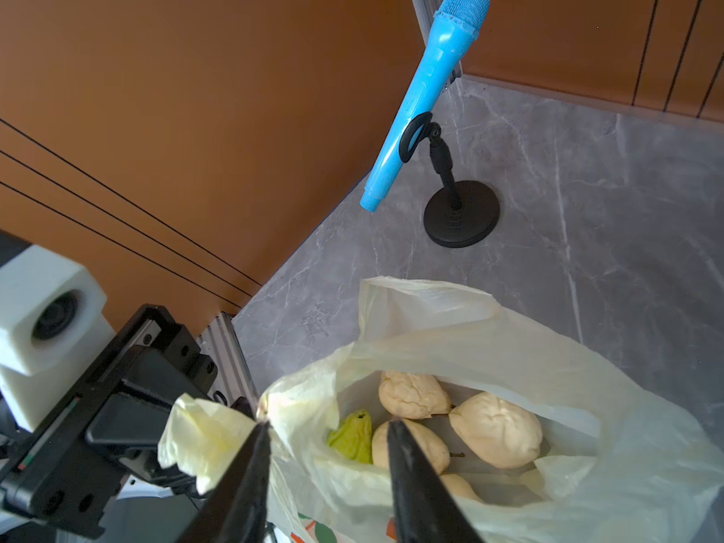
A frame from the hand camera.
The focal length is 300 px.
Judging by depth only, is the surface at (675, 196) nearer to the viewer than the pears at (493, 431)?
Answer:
no
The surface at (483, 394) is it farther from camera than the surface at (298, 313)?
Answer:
no
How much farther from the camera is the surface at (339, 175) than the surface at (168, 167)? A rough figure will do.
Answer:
~19cm
